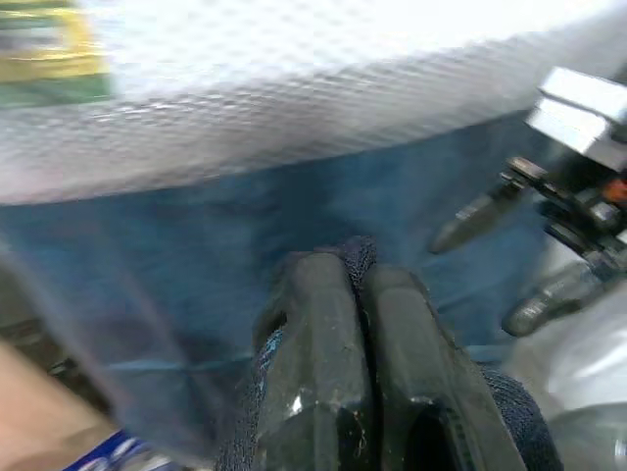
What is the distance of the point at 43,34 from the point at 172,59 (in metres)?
0.055

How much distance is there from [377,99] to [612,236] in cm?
15.4

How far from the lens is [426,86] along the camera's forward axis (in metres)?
0.260

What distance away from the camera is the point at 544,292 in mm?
238

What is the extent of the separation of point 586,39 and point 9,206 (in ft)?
1.316

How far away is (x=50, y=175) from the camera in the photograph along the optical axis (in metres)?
0.236

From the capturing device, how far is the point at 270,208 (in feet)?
0.985

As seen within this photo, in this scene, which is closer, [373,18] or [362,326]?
[362,326]

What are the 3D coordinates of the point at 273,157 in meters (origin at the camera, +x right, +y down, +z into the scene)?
(-0.029, -0.052, 0.267)

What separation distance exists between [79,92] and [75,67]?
1.4cm

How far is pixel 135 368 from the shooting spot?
0.398 meters

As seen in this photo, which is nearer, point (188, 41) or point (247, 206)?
point (188, 41)

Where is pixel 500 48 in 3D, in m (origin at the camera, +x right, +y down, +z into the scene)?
(0.117, -0.119, 0.254)

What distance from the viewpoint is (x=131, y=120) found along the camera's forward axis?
0.222m

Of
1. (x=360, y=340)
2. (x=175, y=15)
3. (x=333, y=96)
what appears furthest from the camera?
(x=333, y=96)

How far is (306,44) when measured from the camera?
0.218 metres

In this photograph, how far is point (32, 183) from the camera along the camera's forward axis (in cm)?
23.6

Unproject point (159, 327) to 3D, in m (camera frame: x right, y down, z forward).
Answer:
(-0.142, 0.083, 0.358)

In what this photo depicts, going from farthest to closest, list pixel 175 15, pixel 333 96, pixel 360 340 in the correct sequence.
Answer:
1. pixel 333 96
2. pixel 175 15
3. pixel 360 340

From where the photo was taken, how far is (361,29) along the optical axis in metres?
0.221

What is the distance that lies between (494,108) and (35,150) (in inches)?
11.62
